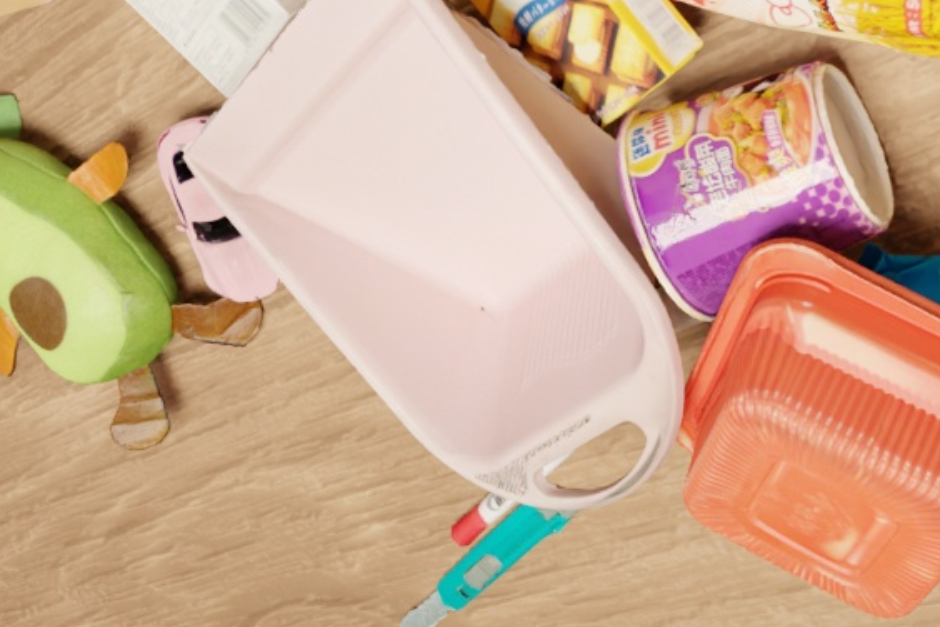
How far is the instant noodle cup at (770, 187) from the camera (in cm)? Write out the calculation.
Edge pixels: (635, 234), (877, 133)
Real size across the view ~ 12.4 cm
Apparent size = sqrt((877 - 635)**2 + (234 - 133)**2) = 262 px
Focal length ~ 1530 px
Depth = focal length * real size / apparent size = 1530 * 12.4 / 262 = 72.4 cm
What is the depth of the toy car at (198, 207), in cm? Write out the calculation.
Edge pixels: (176, 123), (250, 301)
Real size across the view ~ 11.9 cm
Apparent size = sqrt((250 - 176)**2 + (301 - 123)**2) = 193 px
Depth = focal length * real size / apparent size = 1530 * 11.9 / 193 = 94.3 cm
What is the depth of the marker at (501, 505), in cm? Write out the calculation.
Edge pixels: (456, 544), (569, 453)
Real size across the view ~ 8.9 cm
Apparent size = sqrt((569 - 456)**2 + (544 - 453)**2) = 145 px
Depth = focal length * real size / apparent size = 1530 * 8.9 / 145 = 93.9 cm
